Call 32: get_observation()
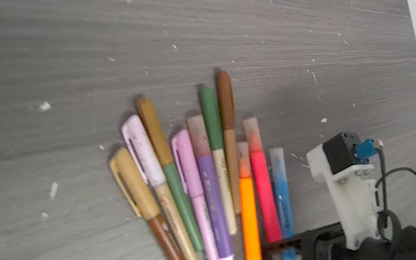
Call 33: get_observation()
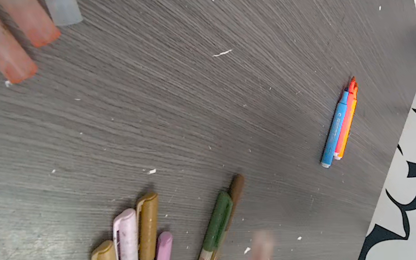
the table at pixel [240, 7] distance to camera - 28.8 cm
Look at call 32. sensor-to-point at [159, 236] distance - 26.1 cm
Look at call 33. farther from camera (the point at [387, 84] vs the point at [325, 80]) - the point at [387, 84]
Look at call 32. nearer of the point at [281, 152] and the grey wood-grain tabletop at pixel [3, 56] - the grey wood-grain tabletop at pixel [3, 56]
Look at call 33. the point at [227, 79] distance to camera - 29.9 cm
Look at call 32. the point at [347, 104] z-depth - 44.0 cm
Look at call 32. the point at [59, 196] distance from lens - 24.3 cm
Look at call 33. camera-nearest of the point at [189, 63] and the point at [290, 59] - the point at [189, 63]
